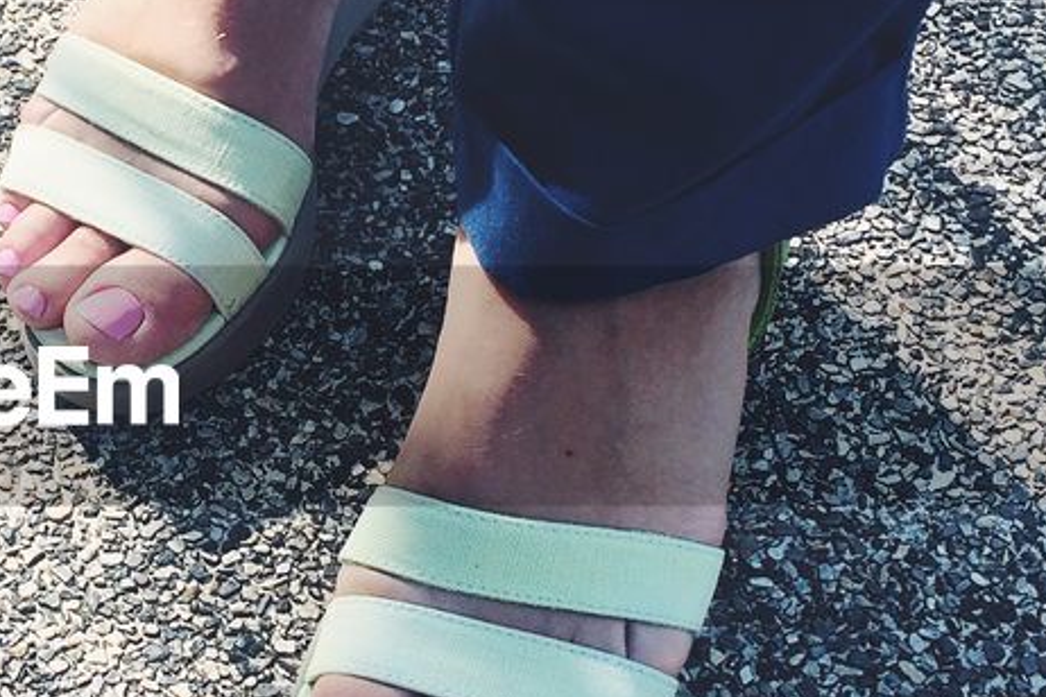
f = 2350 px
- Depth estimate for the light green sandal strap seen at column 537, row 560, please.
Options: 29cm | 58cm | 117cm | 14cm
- 58cm
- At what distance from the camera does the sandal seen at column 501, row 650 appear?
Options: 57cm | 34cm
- 57cm
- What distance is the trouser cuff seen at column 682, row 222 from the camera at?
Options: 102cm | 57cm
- 57cm
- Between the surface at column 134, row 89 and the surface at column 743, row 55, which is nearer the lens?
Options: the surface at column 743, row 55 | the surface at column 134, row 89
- the surface at column 743, row 55
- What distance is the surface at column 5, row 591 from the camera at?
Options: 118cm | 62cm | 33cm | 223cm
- 62cm
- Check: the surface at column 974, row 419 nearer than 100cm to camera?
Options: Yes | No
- Yes
